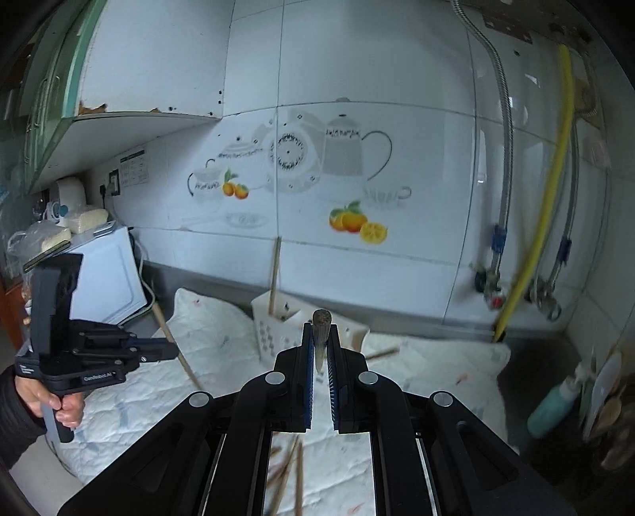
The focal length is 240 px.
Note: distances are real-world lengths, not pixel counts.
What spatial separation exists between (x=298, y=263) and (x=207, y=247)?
0.231 m

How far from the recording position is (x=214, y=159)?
43.1 cm

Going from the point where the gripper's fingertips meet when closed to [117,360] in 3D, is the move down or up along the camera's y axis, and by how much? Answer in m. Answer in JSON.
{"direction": "down", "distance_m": 0.040}

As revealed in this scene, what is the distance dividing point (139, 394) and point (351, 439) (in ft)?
1.283

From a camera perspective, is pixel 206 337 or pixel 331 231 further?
pixel 206 337

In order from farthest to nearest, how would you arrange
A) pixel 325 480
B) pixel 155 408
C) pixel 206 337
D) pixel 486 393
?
pixel 206 337 → pixel 486 393 → pixel 155 408 → pixel 325 480

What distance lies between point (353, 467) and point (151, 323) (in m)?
0.616

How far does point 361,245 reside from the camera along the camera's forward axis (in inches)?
16.12

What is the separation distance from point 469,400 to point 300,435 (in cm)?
31.2

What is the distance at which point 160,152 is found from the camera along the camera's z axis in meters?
0.465

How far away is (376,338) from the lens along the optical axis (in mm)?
430

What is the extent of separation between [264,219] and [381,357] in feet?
1.137

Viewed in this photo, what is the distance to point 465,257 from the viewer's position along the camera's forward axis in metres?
0.354

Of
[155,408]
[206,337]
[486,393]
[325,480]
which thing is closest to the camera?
[325,480]

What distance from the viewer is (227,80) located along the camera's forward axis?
1.153 feet

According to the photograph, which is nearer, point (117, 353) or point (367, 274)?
point (117, 353)

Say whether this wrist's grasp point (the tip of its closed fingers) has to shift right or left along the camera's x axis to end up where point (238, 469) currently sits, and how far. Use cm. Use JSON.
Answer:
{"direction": "left", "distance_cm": 1.9}

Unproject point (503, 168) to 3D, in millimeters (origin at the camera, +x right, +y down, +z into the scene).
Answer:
(292, -159, 277)

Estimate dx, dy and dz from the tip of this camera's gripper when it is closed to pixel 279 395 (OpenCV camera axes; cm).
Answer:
(-1.3, 0.4, -5.8)

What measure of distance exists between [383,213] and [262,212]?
221 millimetres

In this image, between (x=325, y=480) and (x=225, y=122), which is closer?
(x=325, y=480)

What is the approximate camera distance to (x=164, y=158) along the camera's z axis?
468 millimetres

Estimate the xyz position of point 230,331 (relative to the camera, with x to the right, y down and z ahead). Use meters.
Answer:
(-0.198, 0.141, 0.527)

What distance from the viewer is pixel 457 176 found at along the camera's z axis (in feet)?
1.024

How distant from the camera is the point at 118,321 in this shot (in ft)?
1.633

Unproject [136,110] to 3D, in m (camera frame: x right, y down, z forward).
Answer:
(-0.250, -0.220, 0.213)

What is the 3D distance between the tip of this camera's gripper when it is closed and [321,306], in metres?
0.341
